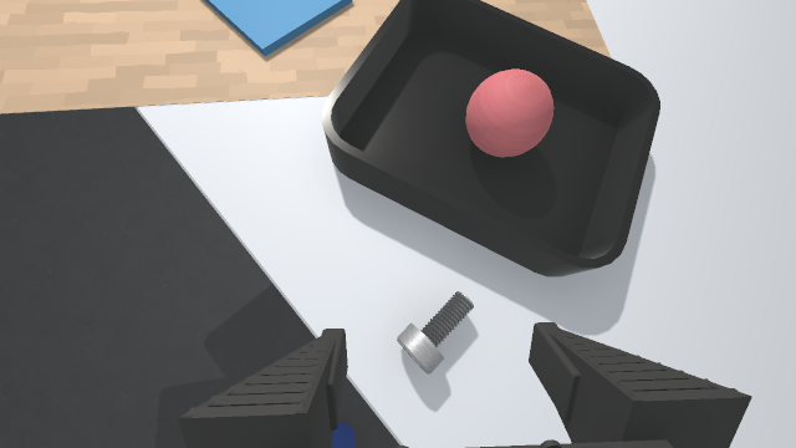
**Question:** How far off is the ball from the hand's fingertips? A rough figure will do.
**Answer:** Approx. 6 inches.

**Question:** Tell me how much farther the gripper must advance to line up with the surface at 682,54. A rough figure will do.
**Answer:** Approx. 10 inches.

**Question:** distance left right from fingers to the surface at 580,332? A rough figure will do.
**Answer:** Right: 5 inches.

**Question:** Across and up/down, how far is the surface at 682,54 from where the TCP is pointing? A rough figure will do.
**Answer:** Right: 12 inches / up: 6 inches.

